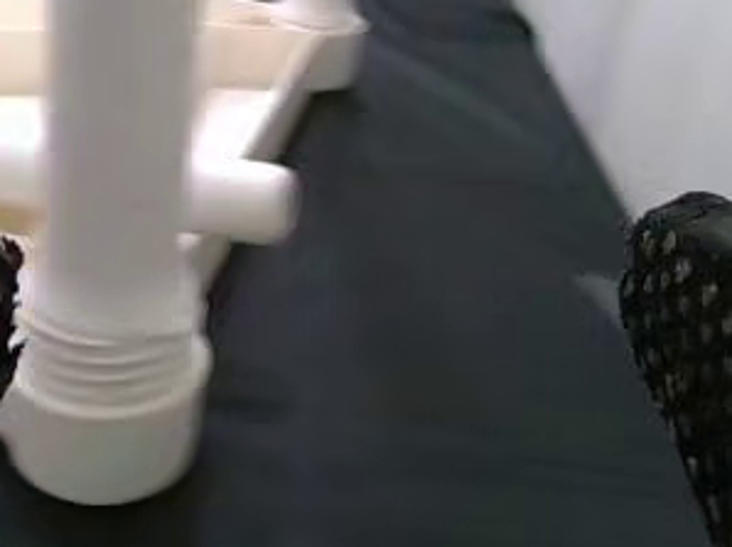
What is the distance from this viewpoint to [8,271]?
9.5 cm

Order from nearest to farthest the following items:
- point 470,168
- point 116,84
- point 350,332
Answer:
point 116,84, point 350,332, point 470,168

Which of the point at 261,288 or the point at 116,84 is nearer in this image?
the point at 116,84

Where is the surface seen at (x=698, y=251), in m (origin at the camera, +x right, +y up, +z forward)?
(0.028, 0.002, 0.089)

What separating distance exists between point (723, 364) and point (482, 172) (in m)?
0.376

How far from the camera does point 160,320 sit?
9.14 inches

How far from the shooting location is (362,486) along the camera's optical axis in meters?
0.267

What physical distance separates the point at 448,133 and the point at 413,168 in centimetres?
5.2

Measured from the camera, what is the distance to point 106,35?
0.640ft

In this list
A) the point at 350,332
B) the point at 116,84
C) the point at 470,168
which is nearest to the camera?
the point at 116,84

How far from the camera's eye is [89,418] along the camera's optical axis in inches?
9.05

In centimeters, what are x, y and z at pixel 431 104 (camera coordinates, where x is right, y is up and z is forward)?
(3.3, 8.9, 52.6)

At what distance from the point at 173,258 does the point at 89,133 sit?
39 millimetres

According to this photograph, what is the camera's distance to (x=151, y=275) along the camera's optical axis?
0.743 ft

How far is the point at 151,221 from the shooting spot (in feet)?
0.724

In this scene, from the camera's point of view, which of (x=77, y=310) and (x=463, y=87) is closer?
(x=77, y=310)

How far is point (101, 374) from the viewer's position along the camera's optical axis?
0.747ft

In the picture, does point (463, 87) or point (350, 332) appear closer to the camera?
point (350, 332)

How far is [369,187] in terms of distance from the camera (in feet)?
1.400

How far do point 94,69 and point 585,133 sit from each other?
1.283 feet

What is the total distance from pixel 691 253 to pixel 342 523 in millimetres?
181

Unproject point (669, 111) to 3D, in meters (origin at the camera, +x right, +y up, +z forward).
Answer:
(0.132, 0.072, 0.455)
